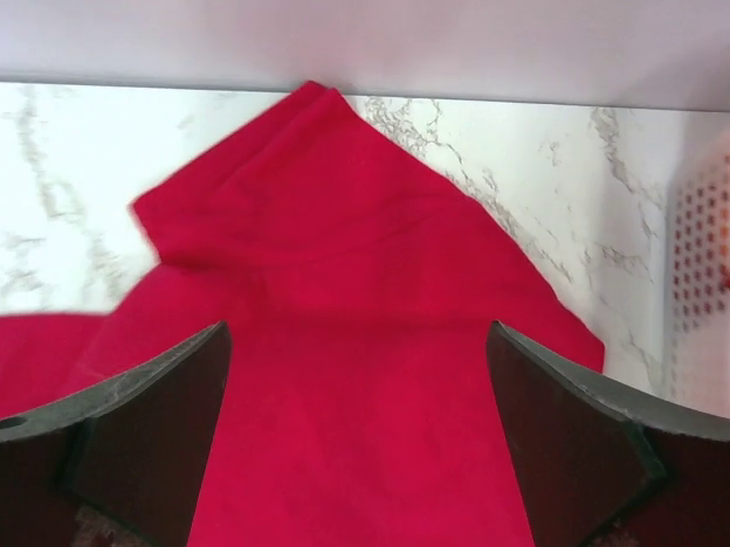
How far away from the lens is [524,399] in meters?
0.116

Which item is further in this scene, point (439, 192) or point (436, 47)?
point (439, 192)

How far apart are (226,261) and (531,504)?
253 mm

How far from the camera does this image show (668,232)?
1.077 feet

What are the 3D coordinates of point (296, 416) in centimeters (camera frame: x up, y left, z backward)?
(-9.5, 4.5, -30.3)

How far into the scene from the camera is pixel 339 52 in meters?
0.287

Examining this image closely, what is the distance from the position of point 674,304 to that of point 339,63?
0.279 metres

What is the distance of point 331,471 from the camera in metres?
0.300

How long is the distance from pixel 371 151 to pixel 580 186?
0.510ft

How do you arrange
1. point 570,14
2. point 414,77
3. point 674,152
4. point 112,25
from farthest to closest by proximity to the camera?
point 674,152 > point 414,77 > point 112,25 > point 570,14

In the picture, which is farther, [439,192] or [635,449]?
[439,192]

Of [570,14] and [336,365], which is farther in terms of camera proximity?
[336,365]

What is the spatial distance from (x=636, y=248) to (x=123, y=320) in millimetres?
364

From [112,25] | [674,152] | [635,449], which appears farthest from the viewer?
[674,152]

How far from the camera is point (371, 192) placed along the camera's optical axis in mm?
322

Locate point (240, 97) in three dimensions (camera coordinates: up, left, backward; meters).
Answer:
(0.129, 0.091, -0.332)

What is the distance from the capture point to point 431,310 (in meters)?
0.314

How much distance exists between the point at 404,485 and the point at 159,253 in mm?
230

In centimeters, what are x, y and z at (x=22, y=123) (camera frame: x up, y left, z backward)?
(10.8, 24.7, -32.5)

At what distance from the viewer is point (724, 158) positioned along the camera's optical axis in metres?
0.257

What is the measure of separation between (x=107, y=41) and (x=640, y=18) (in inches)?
12.37

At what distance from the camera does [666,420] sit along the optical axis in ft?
0.238

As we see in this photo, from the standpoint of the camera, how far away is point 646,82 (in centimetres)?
30.4
